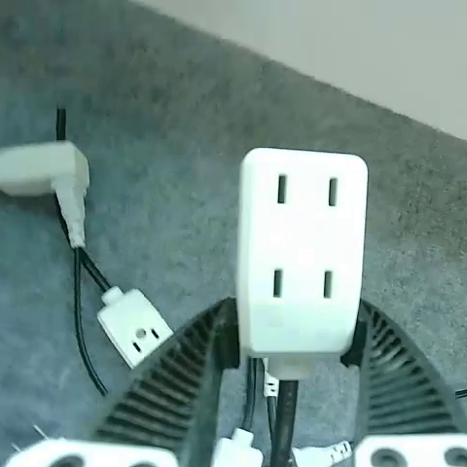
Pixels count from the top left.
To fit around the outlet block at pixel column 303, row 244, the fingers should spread 3.2 cm.
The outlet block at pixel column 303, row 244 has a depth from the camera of 11.1 cm.
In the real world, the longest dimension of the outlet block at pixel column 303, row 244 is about 5.2 cm.
